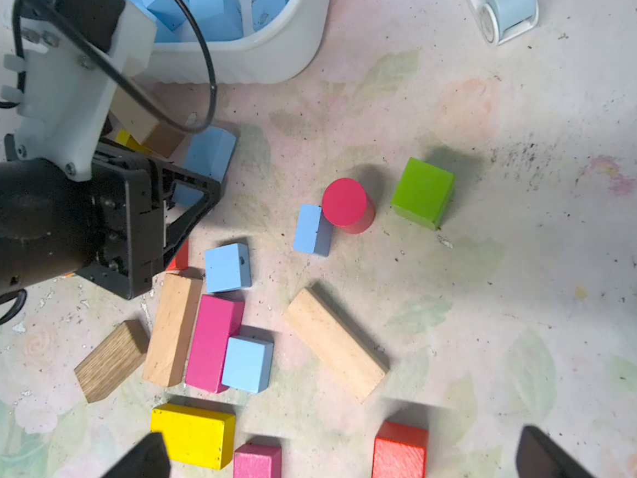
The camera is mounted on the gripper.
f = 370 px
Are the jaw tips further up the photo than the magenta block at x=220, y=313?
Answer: No.
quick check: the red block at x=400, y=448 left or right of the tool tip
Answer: Right.
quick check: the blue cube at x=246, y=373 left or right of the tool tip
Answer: Left.
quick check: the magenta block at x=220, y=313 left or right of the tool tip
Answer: Left.
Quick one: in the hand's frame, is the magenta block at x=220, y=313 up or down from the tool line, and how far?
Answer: Down by 7.8 cm.
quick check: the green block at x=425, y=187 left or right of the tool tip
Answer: Right.
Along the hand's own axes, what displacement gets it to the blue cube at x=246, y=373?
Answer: Left by 6.1 cm, down by 10.4 cm and forward by 12.2 cm.
